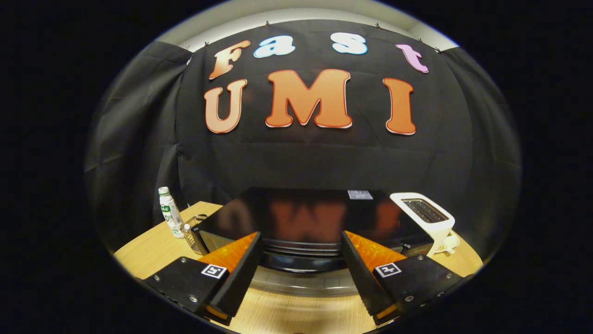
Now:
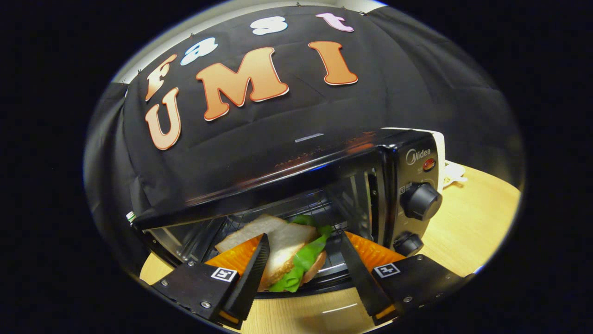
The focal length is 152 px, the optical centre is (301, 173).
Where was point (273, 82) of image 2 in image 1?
[340, 112]
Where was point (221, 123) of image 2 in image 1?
[279, 132]
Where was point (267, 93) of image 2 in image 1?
[330, 122]
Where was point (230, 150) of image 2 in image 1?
[278, 160]
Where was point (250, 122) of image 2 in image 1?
[306, 142]
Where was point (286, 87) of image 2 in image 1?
[349, 122]
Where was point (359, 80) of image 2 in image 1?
[416, 133]
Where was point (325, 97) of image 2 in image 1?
[380, 141]
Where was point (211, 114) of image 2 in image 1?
[273, 121]
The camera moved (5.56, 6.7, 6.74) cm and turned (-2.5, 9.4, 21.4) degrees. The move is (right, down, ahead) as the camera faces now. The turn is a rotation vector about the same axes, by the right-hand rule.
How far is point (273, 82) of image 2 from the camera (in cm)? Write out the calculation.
Match in image 1: (340, 112)
Lens distortion: too large to triangulate
Depth by eye ≈ 44.3 cm
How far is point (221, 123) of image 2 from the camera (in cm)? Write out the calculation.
Match in image 1: (279, 132)
Lens distortion: too large to triangulate
Depth by eye ≈ 47.2 cm
